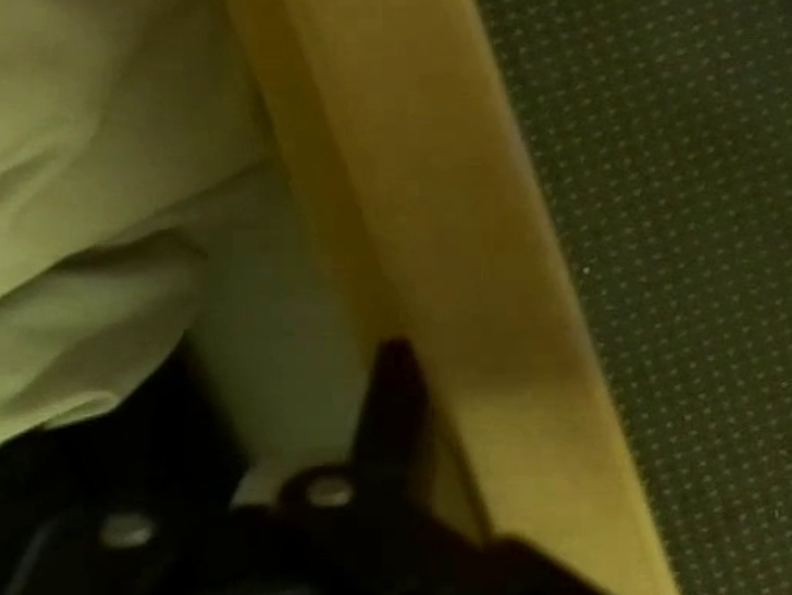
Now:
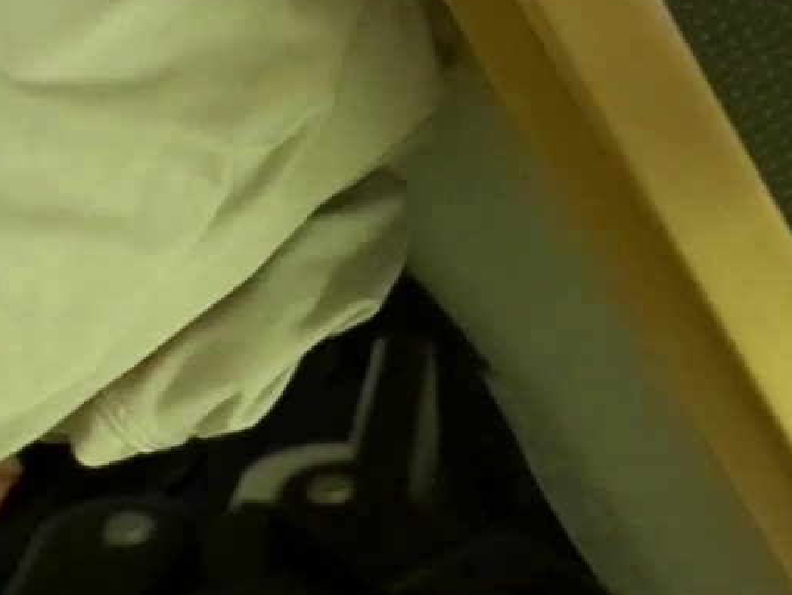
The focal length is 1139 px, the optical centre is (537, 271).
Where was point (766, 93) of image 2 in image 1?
[740, 225]
